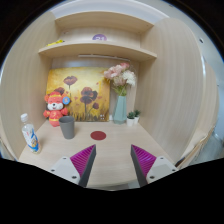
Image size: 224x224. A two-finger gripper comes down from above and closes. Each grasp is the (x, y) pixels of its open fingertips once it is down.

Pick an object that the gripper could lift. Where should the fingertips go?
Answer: [[58, 126], [74, 127]]

